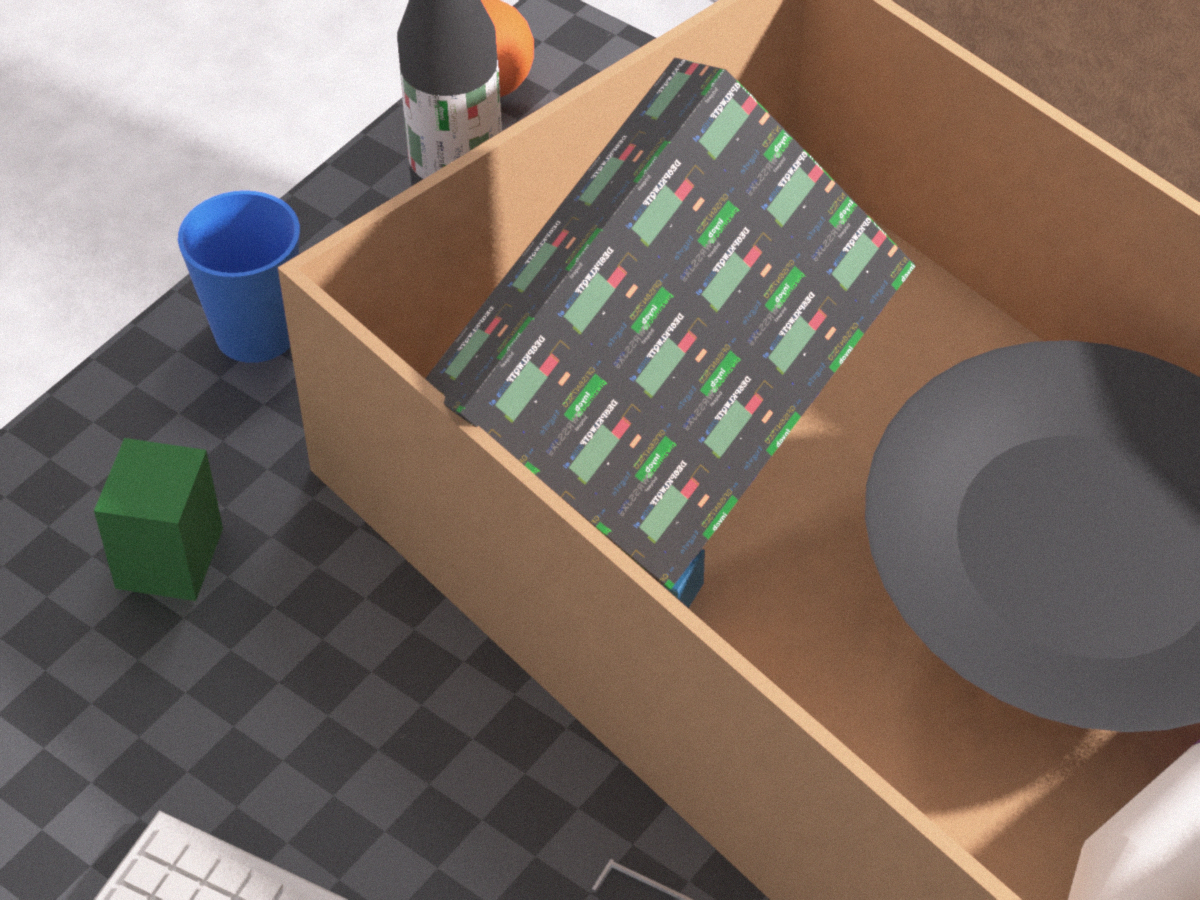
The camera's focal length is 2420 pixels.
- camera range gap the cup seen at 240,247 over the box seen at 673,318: 0.22 m
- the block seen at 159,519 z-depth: 1.31 m
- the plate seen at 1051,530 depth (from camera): 1.29 m
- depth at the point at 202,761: 1.29 m
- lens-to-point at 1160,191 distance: 1.32 m
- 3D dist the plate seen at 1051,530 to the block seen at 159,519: 0.48 m
